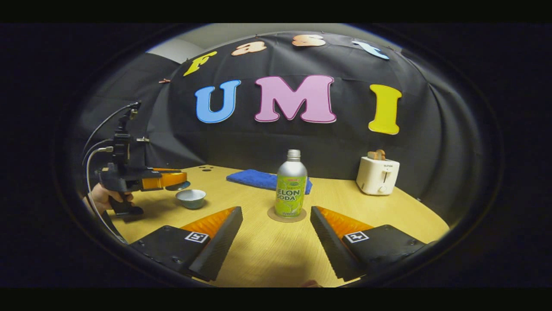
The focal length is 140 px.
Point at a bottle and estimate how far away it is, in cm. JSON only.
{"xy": [292, 171], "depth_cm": 28.0}
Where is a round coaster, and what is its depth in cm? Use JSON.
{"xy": [273, 215], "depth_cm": 30.9}
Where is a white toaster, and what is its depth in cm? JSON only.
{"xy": [378, 171], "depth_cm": 38.0}
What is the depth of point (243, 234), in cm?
22.3
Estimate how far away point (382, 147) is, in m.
0.505
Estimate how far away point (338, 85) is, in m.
0.486
